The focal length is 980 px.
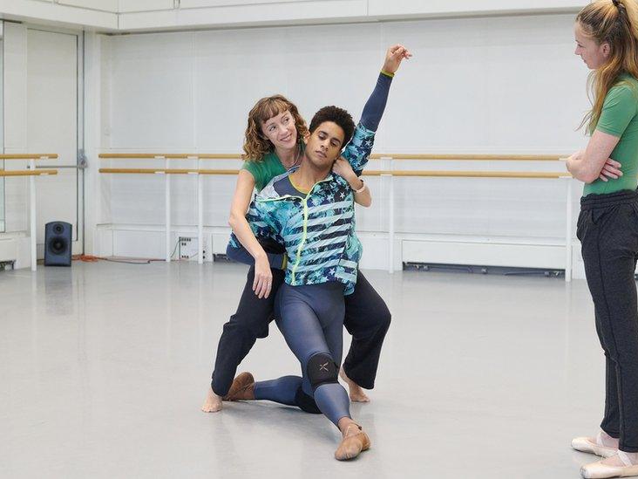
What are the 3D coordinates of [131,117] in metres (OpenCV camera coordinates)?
(-1.84, -1.20, 9.66)

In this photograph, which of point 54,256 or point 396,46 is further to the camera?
point 54,256

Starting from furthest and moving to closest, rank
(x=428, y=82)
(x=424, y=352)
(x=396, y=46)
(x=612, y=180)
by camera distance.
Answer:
(x=428, y=82)
(x=424, y=352)
(x=396, y=46)
(x=612, y=180)

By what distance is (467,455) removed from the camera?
307 centimetres

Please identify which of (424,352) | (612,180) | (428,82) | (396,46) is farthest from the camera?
(428,82)

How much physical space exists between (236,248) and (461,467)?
1.14 meters

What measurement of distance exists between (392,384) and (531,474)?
49.3 inches

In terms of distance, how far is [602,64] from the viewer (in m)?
2.75

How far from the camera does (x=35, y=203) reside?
841 cm

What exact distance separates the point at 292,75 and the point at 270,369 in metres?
4.98

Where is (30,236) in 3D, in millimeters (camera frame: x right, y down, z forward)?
(-2574, -31, 8789)

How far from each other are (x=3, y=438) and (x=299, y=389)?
103 centimetres

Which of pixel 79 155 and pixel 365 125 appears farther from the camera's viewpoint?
pixel 79 155

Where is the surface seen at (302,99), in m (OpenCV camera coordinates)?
(-0.14, -1.25, 8.85)

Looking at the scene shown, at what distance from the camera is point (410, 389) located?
13.1 ft

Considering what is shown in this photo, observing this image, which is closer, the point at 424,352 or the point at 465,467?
the point at 465,467

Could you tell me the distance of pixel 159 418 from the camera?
351 cm

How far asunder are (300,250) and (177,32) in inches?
254

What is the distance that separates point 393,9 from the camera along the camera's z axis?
26.7ft

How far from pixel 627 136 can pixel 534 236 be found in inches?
215

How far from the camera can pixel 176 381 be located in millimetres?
4103

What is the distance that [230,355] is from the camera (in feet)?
11.6

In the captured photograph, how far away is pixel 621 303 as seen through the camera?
2.75 meters
